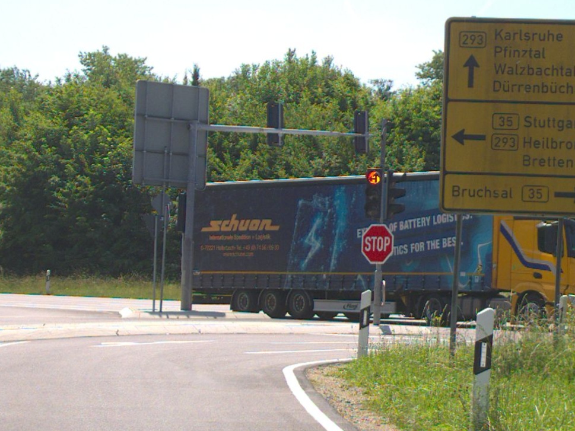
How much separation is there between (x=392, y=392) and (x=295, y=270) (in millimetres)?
38540

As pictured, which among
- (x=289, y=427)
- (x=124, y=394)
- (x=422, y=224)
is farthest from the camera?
(x=422, y=224)

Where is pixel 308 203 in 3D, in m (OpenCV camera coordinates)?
(0.61, -0.34, 59.16)

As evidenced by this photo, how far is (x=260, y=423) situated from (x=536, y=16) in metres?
10.8

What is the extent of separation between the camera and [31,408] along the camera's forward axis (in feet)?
57.7

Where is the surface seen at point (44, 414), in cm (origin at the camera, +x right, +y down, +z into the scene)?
(-202, 165, 1688)

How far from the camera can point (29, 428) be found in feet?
51.4

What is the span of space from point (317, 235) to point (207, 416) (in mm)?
41356

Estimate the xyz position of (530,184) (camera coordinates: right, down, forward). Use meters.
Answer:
(3.09, -0.40, 25.87)

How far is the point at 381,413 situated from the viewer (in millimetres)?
18603

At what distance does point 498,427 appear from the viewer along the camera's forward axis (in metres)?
14.7

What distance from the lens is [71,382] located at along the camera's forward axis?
2107 centimetres

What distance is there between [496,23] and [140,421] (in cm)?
1099

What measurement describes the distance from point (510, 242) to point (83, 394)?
34387 mm

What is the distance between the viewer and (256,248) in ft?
200

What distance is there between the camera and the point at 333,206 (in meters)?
58.3

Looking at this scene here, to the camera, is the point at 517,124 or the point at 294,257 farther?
the point at 294,257

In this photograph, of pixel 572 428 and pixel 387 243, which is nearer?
pixel 572 428

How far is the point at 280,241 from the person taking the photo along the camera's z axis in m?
60.1

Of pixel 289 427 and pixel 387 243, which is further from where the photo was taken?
pixel 387 243

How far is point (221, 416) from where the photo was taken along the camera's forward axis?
57.2ft

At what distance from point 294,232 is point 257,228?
1760 millimetres

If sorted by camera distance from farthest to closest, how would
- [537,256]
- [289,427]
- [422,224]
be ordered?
[422,224]
[537,256]
[289,427]
